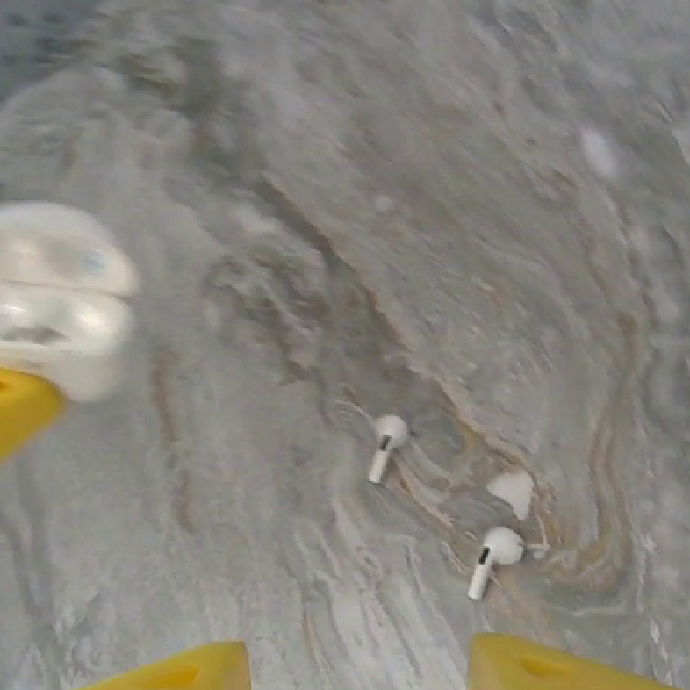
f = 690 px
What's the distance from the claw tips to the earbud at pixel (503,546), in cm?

20.0 centimetres

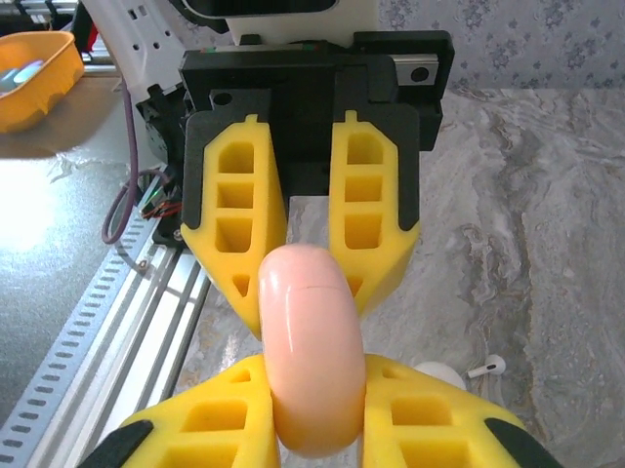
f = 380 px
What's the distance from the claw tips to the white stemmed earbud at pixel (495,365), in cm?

27.6 centimetres

